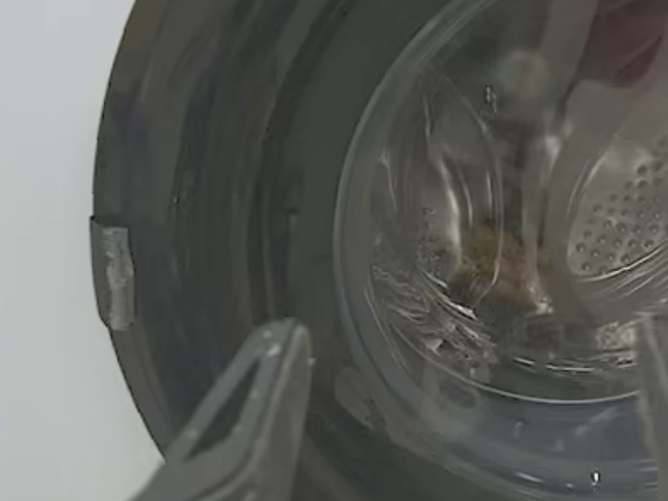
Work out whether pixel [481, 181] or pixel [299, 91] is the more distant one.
Pixel [481, 181], I'd say.
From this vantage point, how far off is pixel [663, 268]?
The camera is 17.5 inches from pixel [663, 268].
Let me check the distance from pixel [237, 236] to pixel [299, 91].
Just about 2.8 inches.
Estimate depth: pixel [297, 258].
Its depth is about 15.9 inches.
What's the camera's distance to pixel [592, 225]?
Estimated at 17.1 inches.
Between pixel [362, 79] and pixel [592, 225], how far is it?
Just about 6.1 inches.
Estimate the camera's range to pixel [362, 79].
The camera is 14.5 inches from pixel [362, 79].
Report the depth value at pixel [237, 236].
It's roughly 15.3 inches from the lens.
